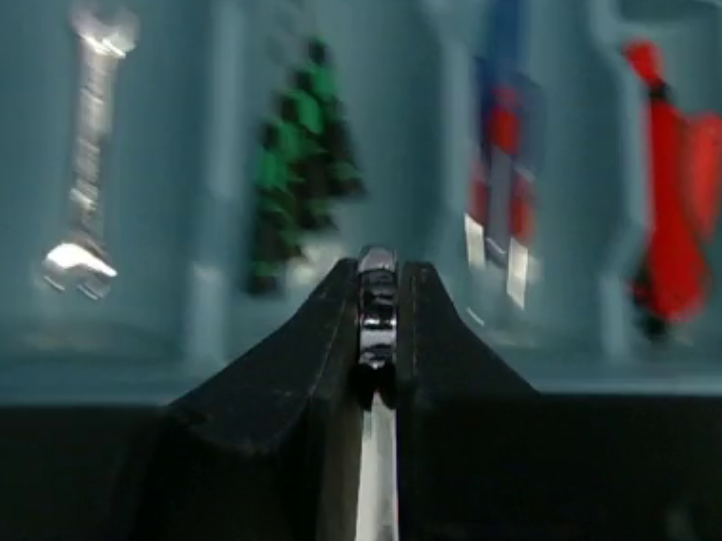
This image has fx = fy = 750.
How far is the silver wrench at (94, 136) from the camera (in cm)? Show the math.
True span ≈ 14.1 cm
Endpoints: (78, 286), (108, 20)
Apparent span = √((108 − 78)² + (286 − 20)²) = 268 px
Distance = focal length × true span ÷ apparent span = 750 × 14.1 ÷ 268 = 39.5 cm
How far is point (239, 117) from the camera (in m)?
0.375
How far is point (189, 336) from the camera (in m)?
0.358
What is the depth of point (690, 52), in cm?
52.6
